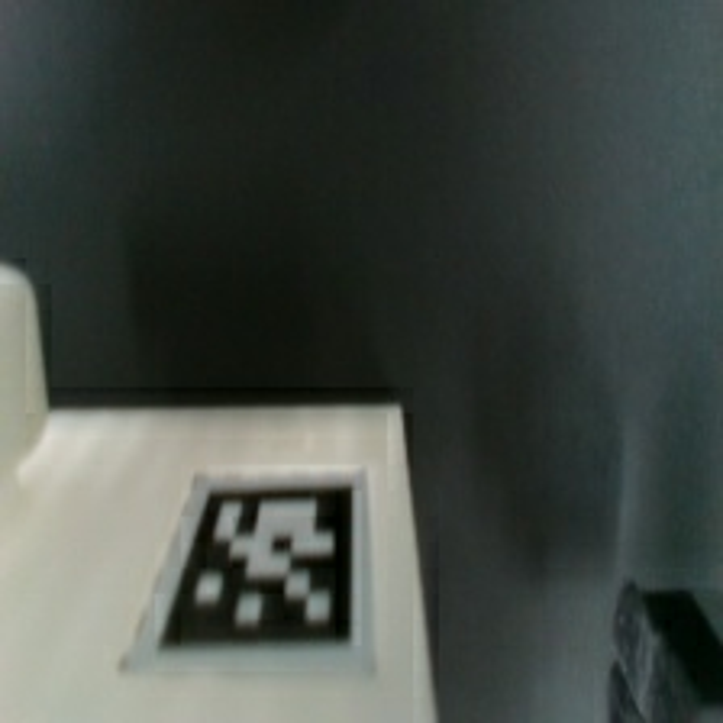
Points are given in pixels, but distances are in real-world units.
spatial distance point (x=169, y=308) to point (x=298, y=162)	25 millimeters
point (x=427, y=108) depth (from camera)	78 millimeters
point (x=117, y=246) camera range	82 millimeters
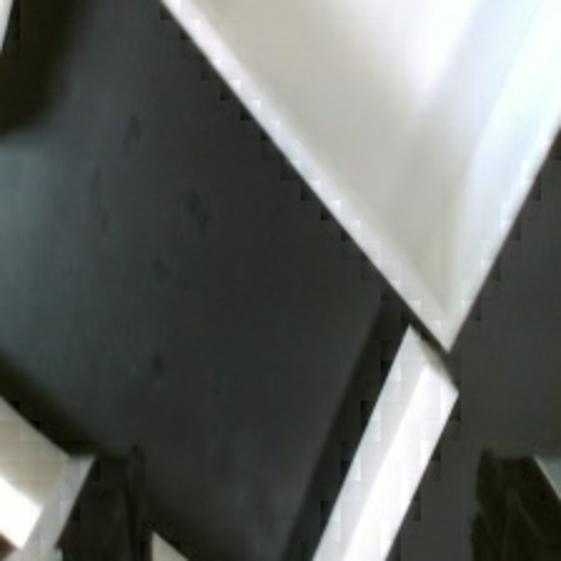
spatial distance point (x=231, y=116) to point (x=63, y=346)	127 millimeters
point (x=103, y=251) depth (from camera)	226 millimeters
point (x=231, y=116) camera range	215 millimeters
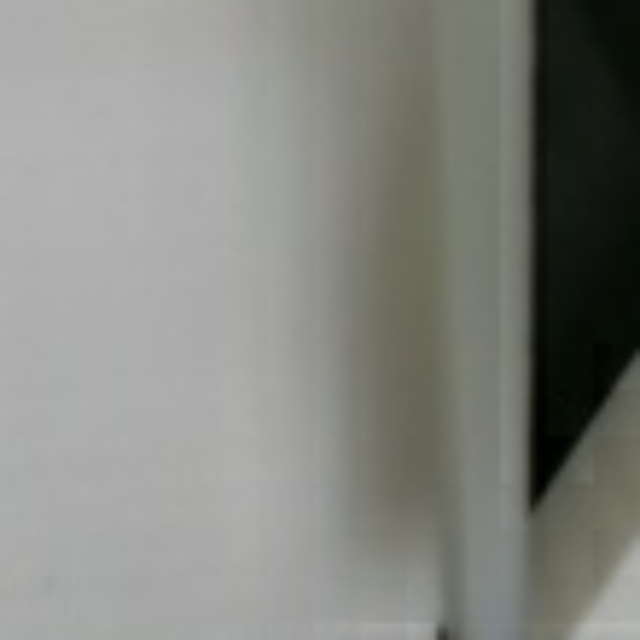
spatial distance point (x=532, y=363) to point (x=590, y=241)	20 millimeters
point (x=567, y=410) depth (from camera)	199 millimeters
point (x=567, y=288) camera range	194 millimeters
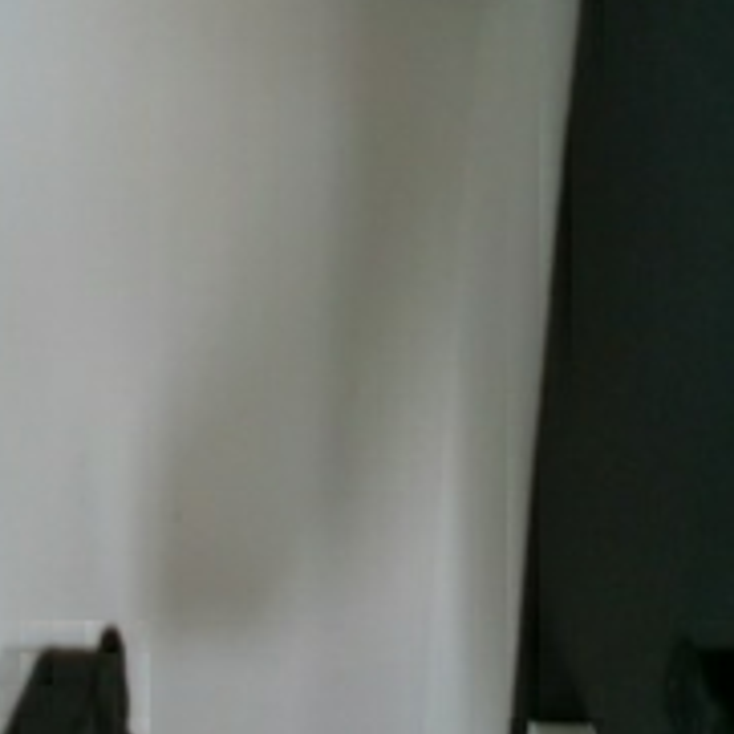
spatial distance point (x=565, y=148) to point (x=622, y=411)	49 millimeters
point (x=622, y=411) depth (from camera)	195 millimeters
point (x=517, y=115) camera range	182 millimeters
